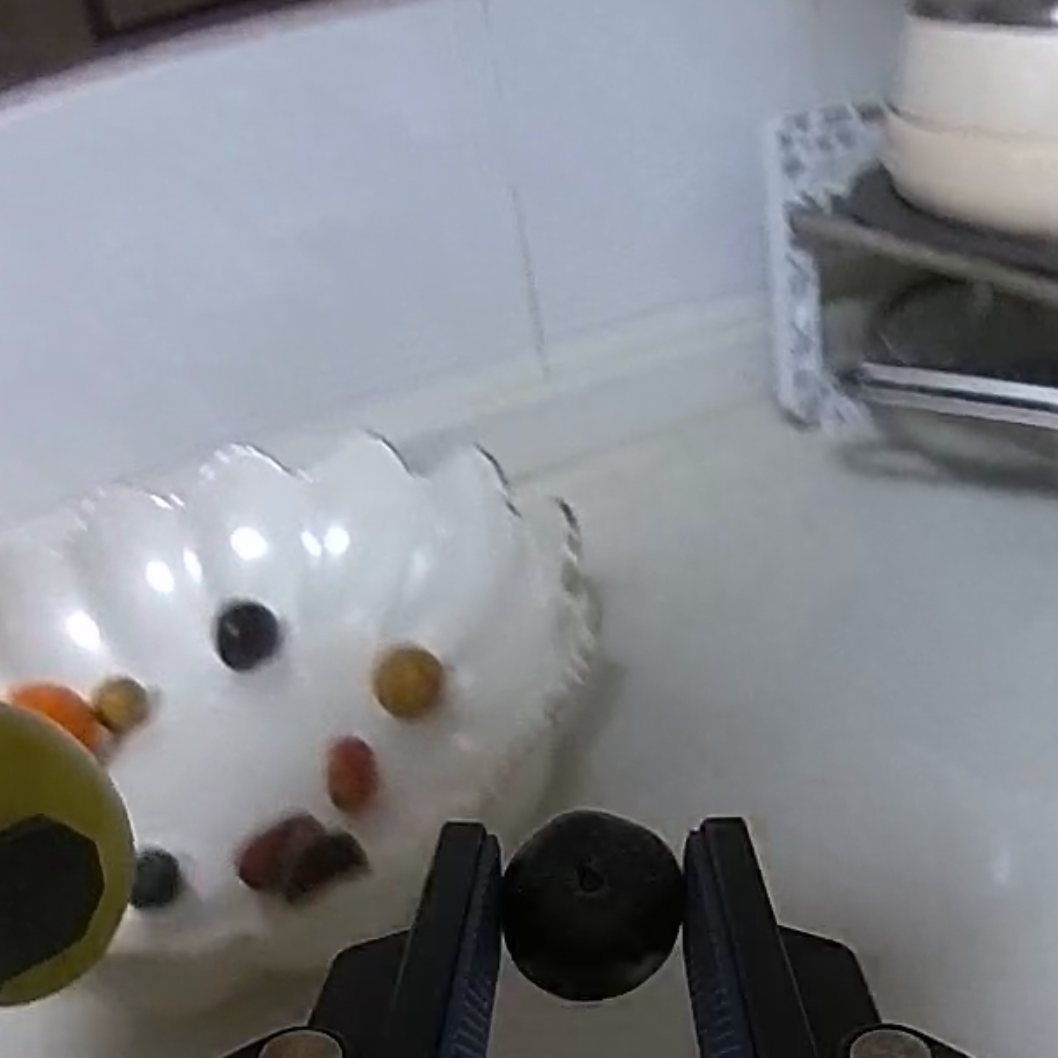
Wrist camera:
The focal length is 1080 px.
width of the small dark fruit at x=597, y=893 in scene: 2.2 centimeters
the dark berry at x=248, y=632 depth (from camera): 42.9 centimeters
far object the small dark fruit at x=597, y=893 vs the white scalloped bowl at x=365, y=554: the white scalloped bowl
